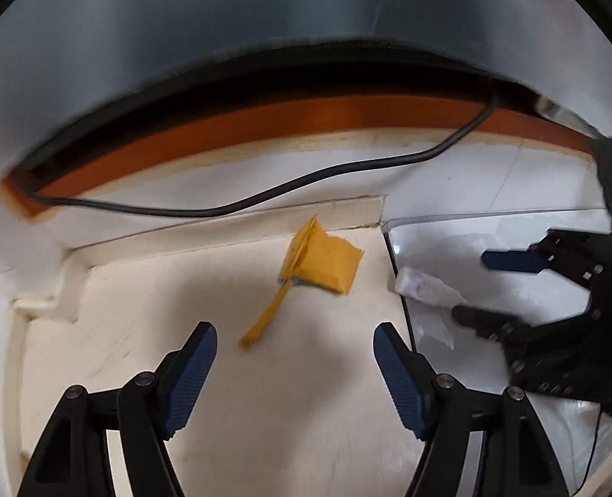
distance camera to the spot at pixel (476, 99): 15.2 centimeters.
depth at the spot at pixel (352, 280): 23.4 centimeters.
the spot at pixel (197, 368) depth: 8.7 centimeters.
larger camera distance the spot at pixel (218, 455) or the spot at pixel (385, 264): The spot at pixel (385, 264).
